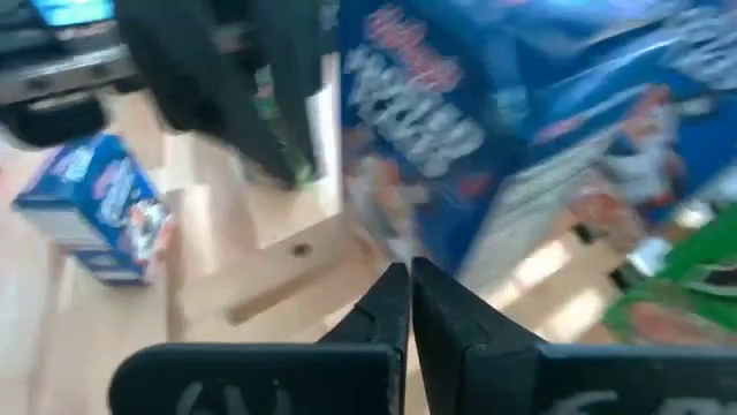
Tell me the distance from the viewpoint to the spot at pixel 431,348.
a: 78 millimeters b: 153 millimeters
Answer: a
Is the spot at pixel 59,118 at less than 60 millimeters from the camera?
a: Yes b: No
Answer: b
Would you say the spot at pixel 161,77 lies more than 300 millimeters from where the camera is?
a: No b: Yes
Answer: a
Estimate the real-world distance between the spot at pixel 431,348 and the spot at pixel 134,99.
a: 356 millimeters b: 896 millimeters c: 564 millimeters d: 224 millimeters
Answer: c
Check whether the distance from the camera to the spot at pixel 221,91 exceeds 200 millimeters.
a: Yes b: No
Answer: b
